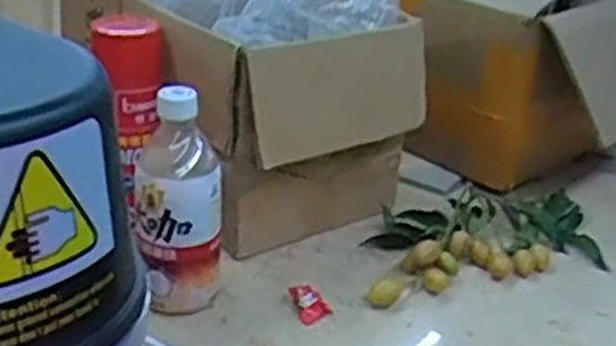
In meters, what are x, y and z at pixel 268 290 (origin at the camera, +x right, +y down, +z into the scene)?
(-0.035, 0.104, 0.761)

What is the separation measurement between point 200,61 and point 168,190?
0.14 metres

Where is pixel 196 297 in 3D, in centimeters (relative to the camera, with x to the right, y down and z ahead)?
(-9.2, 10.2, 71.3)

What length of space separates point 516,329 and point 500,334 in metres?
0.02

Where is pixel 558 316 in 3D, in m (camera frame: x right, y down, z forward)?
(0.218, 0.125, 0.751)

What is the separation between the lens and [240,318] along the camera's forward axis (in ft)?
2.37

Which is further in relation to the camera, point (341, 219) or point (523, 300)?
point (341, 219)

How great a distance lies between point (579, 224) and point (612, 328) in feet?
0.59

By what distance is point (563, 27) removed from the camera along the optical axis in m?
0.94

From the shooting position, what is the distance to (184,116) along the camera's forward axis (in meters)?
0.67

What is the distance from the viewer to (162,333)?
0.70 meters

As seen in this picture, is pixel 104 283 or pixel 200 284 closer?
pixel 104 283

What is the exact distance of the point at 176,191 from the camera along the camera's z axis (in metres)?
0.67

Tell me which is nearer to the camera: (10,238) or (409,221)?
(10,238)

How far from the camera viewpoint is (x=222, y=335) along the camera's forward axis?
700 millimetres

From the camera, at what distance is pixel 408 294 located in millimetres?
762

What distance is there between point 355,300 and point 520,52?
290 millimetres

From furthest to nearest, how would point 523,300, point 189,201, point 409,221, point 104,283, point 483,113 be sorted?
point 483,113 → point 409,221 → point 523,300 → point 189,201 → point 104,283

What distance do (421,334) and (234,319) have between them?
0.513ft

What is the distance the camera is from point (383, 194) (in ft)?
3.00

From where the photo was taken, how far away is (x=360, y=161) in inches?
32.90

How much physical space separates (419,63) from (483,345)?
0.26 m

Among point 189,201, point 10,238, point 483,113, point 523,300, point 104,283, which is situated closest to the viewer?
point 10,238
